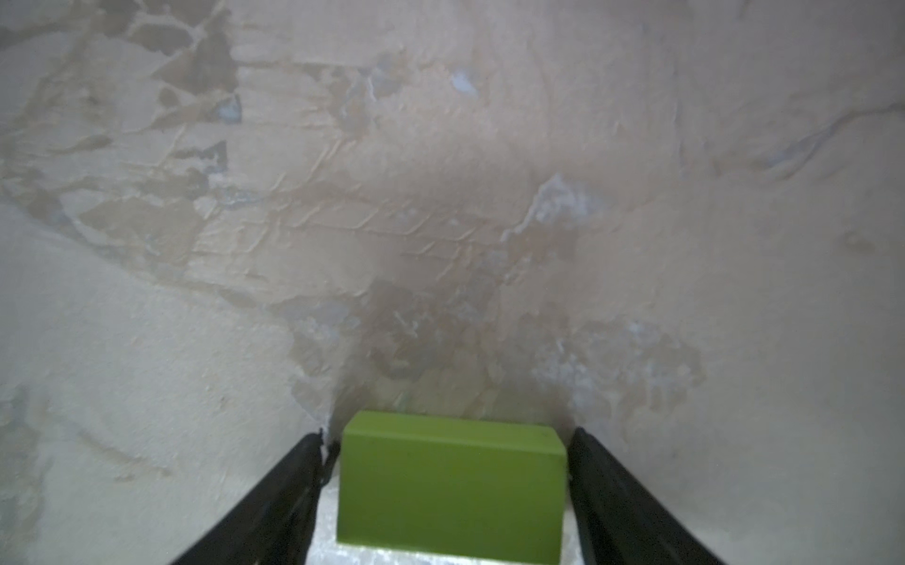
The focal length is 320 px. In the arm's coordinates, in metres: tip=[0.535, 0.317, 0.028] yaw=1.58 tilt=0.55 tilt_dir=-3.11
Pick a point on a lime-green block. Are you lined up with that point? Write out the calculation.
Lime-green block: pixel (457, 487)
Spot straight below the gripper: (449, 462)
Gap right in the image ≈ 0.002 m
Gap up in the image ≈ -0.001 m
Image right, in the arm's axes = (cos(yaw), sin(yaw)) = (cos(1.58), sin(1.58)) = (-0.009, 1.000)
Image up, in the arm's axes = (-sin(yaw), cos(yaw)) = (-1.000, -0.009)
Move = gap right × image right + gap up × image up = 0.002 × (-0.009, 1.000) + (-0.001) × (-1.000, -0.009) = (0.001, 0.002) m
New position = tip + move = (0.535, 0.317) + (0.001, 0.002) = (0.536, 0.319) m
Length of the move = √(0.001² + 0.002²) = 0.002 m
Lined up (within 0.02 m)? 0.002 < 0.02, so yes
